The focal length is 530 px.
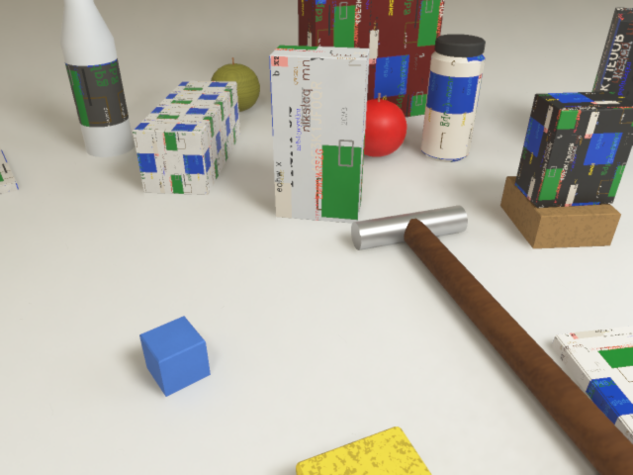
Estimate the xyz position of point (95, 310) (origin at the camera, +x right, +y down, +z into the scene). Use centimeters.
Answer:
(-17.7, 5.8, 42.5)

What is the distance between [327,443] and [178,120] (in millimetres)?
397

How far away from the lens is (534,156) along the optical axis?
49.3cm

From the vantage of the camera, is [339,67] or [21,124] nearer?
[339,67]

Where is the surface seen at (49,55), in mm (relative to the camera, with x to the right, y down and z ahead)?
(-565, -385, 1125)

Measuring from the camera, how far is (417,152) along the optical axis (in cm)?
69.5

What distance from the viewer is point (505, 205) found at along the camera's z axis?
55.7 centimetres

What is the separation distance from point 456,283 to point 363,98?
0.181 m

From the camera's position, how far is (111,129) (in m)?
0.664

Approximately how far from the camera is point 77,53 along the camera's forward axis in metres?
0.611

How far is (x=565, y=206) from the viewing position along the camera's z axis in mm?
496

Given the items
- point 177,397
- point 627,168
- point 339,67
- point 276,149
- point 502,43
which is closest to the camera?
point 177,397

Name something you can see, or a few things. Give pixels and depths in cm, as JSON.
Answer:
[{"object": "hammer", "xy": [502, 332], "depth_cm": 37.1}, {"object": "box", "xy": [188, 138], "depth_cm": 55.7}]

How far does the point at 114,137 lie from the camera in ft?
2.200

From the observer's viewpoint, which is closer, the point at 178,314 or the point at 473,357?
the point at 473,357

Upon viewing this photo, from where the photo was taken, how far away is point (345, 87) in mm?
468

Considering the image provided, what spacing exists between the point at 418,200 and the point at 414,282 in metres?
0.152

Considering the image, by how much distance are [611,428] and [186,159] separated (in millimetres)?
451
